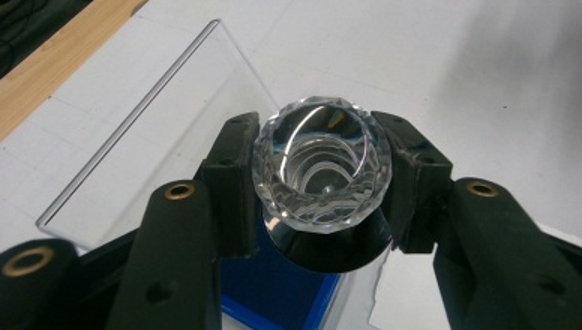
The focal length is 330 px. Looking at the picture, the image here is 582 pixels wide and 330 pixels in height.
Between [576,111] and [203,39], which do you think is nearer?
[203,39]

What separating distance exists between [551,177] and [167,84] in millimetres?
248

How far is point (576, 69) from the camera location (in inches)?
9.89

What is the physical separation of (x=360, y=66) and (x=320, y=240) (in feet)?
0.691

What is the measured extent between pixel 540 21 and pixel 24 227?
452 mm

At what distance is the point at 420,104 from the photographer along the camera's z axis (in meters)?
0.253

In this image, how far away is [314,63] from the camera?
11.24 inches

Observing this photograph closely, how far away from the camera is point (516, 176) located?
21.7 cm

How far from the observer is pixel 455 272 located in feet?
0.240

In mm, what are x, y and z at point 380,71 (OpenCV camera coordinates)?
(76, -79, 273)

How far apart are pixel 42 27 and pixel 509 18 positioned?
1861 mm

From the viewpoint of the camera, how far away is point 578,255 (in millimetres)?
67

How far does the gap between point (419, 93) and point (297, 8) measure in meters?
0.153

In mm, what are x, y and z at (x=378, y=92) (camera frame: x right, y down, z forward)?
(72, -59, 263)

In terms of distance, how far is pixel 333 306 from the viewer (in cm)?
19.2

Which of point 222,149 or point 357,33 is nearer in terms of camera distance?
point 222,149

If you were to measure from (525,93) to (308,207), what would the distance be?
24.7 cm

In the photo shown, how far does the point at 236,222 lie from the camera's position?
8.4 cm

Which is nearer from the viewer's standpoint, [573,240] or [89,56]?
[573,240]

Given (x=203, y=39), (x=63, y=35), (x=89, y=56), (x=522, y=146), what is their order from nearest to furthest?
1. (x=203, y=39)
2. (x=522, y=146)
3. (x=89, y=56)
4. (x=63, y=35)

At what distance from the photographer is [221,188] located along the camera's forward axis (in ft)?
0.264

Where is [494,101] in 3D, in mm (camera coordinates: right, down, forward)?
(157, -49, 246)

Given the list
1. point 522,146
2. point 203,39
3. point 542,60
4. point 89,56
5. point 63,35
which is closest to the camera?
point 203,39
